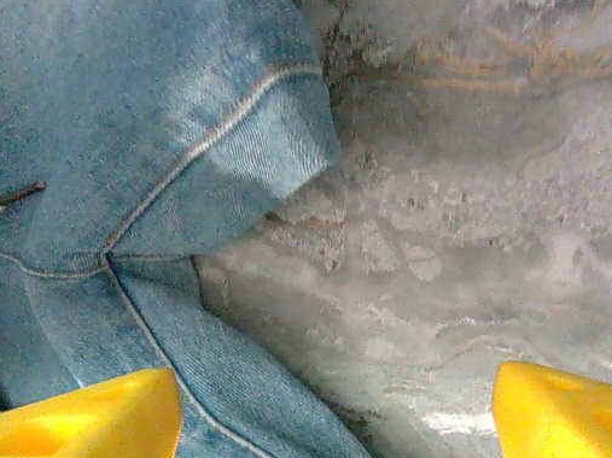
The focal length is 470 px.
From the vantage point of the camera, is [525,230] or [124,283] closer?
[525,230]

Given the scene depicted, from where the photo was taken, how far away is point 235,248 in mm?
202

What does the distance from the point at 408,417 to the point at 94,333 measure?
0.12m

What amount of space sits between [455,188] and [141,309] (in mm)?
126

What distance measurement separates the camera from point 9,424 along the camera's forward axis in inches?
2.88

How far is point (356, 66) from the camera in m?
0.17

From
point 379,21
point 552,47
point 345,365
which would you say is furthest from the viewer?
point 345,365

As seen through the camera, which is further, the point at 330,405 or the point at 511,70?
the point at 330,405

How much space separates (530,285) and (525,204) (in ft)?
0.09

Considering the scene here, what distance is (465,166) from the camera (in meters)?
0.16

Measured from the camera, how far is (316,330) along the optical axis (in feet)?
0.62

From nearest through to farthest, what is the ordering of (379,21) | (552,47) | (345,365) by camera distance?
(552,47), (379,21), (345,365)

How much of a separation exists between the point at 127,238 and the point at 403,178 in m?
0.11

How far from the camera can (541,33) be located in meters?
0.14

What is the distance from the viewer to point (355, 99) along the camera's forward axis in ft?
0.56

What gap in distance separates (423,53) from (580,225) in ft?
0.25

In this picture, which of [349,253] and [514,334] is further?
[349,253]

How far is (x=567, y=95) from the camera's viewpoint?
0.14 meters

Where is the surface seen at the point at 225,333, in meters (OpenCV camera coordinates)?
(-0.031, 0.040, 0.185)

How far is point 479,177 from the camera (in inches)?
6.10

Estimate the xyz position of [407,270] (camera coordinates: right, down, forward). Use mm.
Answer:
(37, 15, 171)

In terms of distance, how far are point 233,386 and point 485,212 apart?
0.11m

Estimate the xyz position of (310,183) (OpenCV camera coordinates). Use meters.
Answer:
(0.002, -0.018, 0.183)
